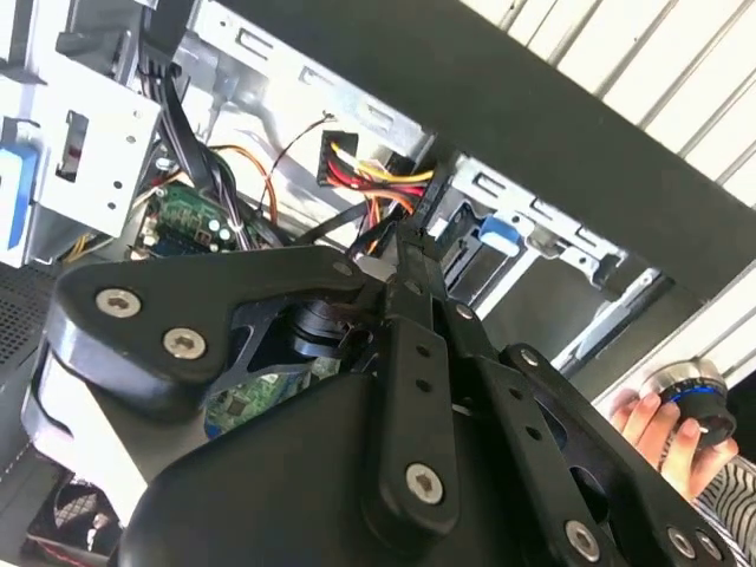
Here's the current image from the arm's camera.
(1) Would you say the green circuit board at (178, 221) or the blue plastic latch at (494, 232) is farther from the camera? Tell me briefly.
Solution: Looks like the green circuit board.
